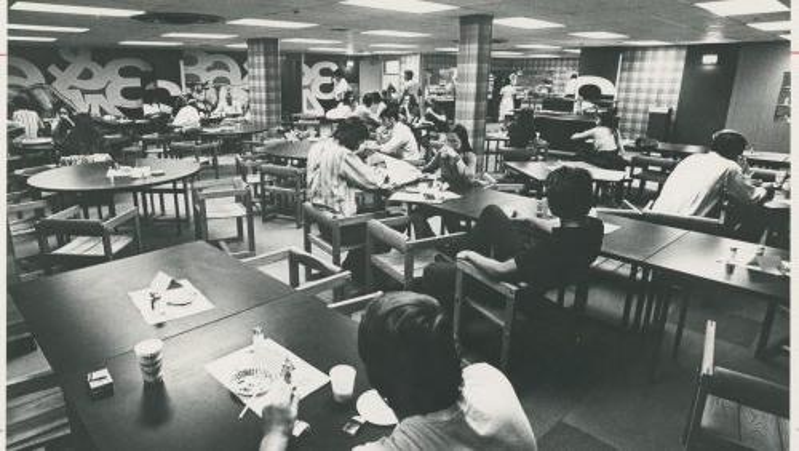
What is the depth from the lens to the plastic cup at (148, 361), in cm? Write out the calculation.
Edge pixels: (148, 339), (148, 383)
Actual size across the line of sight ≈ 12.6 cm
Size in the image = 383 - 339 = 44 px
Focal length ≈ 500 px
Depth = focal length · actual size / size in the image = 500 · 12.6 / 44 = 143.2 cm
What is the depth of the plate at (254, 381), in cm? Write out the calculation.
Edge pixels: (231, 379), (272, 379)
Actual size across the line of sight ≈ 11.8 cm
Size in the image = 272 - 231 = 41 px
Depth = focal length · actual size / size in the image = 500 · 11.8 / 41 = 143.9 cm
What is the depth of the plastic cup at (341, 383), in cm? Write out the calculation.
Edge pixels: (342, 364), (342, 403)
Actual size across the line of sight ≈ 10.6 cm
Size in the image = 403 - 364 = 39 px
Depth = focal length · actual size / size in the image = 500 · 10.6 / 39 = 135.9 cm
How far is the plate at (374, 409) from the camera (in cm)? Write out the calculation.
Edge pixels: (364, 391), (391, 425)
Actual size across the line of sight ≈ 11.7 cm
Size in the image = √((391 - 364)² + (425 - 391)²) = 43 px
Depth = focal length · actual size / size in the image = 500 · 11.7 / 43 = 136.0 cm
